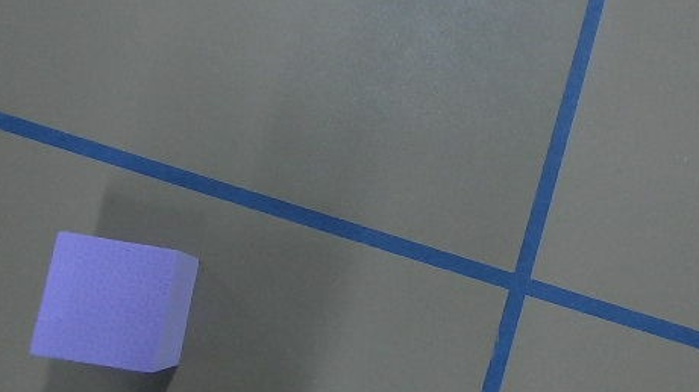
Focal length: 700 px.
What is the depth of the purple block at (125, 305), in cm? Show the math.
True size ≈ 7.5 cm
Edges: (45, 292), (187, 316)
Apparent size = √((187 - 45)² + (316 - 292)²) = 144 px
Depth = focal length · true size / apparent size = 700 · 7.5 / 144 = 36.5 cm
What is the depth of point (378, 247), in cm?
41.8
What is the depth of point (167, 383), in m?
0.400
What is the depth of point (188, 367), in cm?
40.2
